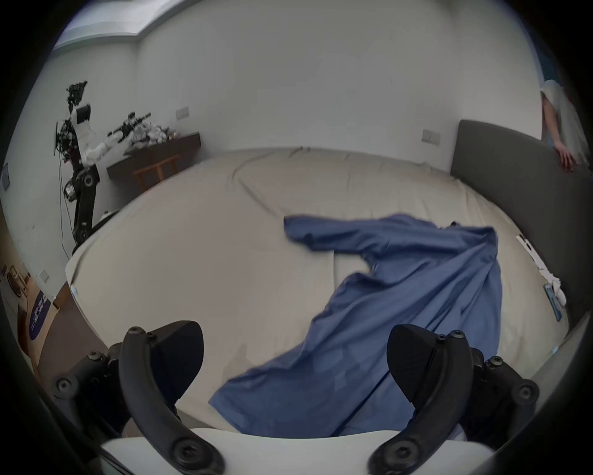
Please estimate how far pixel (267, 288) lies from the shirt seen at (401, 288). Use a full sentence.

The real-world distance between pixel (267, 288) and the shirt seen at (401, 288) is approximately 20.4 centimetres.

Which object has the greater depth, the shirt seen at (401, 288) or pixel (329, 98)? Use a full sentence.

Measured from the camera, the farther of the shirt seen at (401, 288) and pixel (329, 98) is pixel (329, 98).

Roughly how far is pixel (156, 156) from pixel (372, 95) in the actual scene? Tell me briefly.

Straight-line distance, pixel (156, 156) to pixel (372, 95): 161.9 centimetres.

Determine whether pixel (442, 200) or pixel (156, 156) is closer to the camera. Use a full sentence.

Pixel (442, 200) and pixel (156, 156) differ in depth, and the closer of them is pixel (442, 200).

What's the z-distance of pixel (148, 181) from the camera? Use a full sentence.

Pixel (148, 181) sits 105.9 centimetres from the camera.

